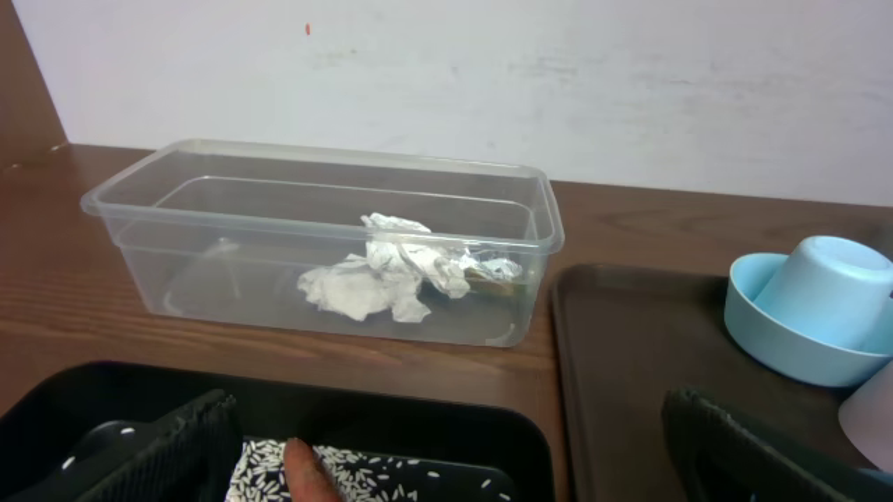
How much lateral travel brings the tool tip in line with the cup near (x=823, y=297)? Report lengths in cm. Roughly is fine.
25 to the right
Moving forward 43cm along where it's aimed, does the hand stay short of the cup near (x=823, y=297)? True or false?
False.
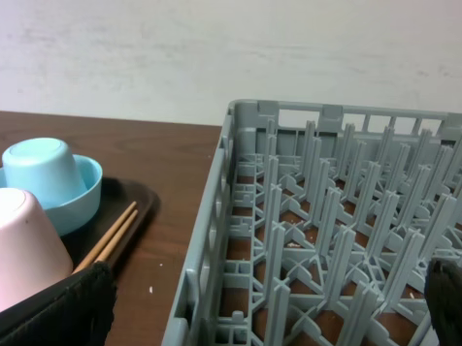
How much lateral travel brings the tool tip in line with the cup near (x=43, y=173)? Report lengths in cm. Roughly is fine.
21 to the left
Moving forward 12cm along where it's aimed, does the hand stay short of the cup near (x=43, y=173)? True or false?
True.
